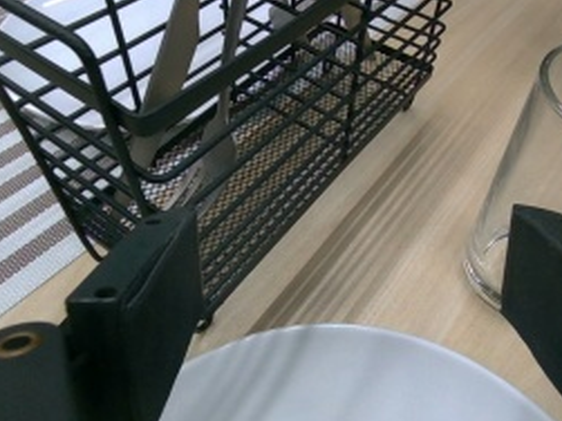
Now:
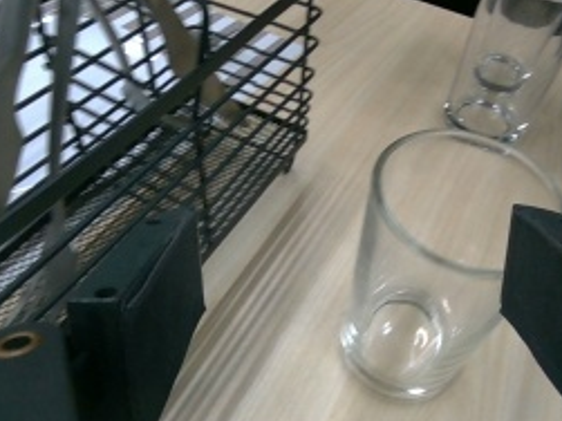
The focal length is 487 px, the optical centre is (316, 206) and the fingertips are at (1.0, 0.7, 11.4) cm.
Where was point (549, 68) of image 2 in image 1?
out of view
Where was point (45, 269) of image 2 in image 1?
[208, 156]
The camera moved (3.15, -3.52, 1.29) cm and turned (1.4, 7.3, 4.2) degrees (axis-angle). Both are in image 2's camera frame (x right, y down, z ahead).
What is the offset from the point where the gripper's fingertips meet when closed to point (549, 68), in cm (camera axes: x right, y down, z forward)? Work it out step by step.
Match in image 1: out of view, so can't triangulate
Depth ≈ 29.0 cm
Right of the camera = (x - centre x) × depth / focal length = (549 - 316) × 29.0 / 487 = 13.9 cm
Down from the camera = (y - centre y) × depth / focal length = (68 - 206) × 29.0 / 487 = -8.2 cm
Offset = (right, down, depth) - fingertips = (13.9, -8.2, 29.0) - (1.0, 0.7, 11.4) = (12.9, -8.9, 17.6) cm
Is that point where the fingertips would close? no
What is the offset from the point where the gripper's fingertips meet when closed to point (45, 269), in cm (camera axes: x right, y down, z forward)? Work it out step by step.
Match in image 1: (208, 156)
Lens distortion: small
With the camera's turn undone = (208, 156) rotated by (-1.4, -7.3, -4.2) degrees = (138, 177)
Parallax in x = 138 - 45 = 93 px
Pixels from centre = 138 - 316 = -178 px
Depth = (focal length × move right - pixels from centre × move ahead) / parallax = (487 × 3.15 - (-178) × 1.29) / 93 = (1534.05 - (-229.62)) / 93 = 1763.67 / 93 = 19.0 cm
Right of the camera = (x - centre x) × depth / focal length = (45 - 316) × 19.0 / 487 = -10.6 cm
Down from the camera = (y - centre y) × depth / focal length = (269 - 206) × 19.0 / 487 = 2.5 cm
Offset = (right, down, depth) - fingertips = (-10.6, 2.5, 19.0) - (1.0, 0.7, 11.4) = (-11.6, 1.8, 7.6) cm
Is that point where the fingertips would close? no
